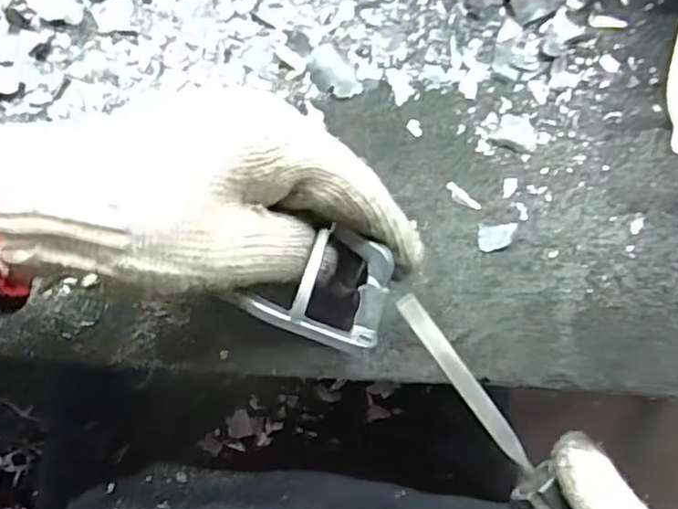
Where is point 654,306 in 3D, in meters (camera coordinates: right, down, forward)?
(0.174, 0.029, 0.337)

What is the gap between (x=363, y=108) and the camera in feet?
1.18

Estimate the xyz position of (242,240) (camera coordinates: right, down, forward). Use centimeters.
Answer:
(-3.6, -0.4, 24.6)

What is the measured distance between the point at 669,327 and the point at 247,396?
0.29 metres

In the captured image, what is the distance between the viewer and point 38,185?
235 millimetres

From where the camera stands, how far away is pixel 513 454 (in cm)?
25.5

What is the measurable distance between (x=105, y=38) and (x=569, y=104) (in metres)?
0.26

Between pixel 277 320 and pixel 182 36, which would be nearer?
pixel 277 320

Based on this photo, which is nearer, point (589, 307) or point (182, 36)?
point (589, 307)

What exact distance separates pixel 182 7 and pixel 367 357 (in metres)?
0.22

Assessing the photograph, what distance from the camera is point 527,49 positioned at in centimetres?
36.6

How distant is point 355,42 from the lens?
1.208ft

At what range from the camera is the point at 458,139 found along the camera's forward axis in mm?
358

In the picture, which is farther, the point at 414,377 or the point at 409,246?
the point at 414,377

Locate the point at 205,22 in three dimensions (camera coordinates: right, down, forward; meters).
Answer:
(-0.071, -0.124, 0.371)

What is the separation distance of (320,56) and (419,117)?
0.206 feet

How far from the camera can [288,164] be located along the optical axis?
0.25 meters

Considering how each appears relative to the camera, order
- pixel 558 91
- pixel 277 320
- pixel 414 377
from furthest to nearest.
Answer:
pixel 558 91 > pixel 414 377 > pixel 277 320

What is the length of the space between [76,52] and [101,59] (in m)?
0.01

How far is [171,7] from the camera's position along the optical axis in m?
0.37

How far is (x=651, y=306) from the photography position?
33.7 centimetres

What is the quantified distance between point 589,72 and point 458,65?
0.243 feet

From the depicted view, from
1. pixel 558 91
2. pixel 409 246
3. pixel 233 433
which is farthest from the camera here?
pixel 233 433
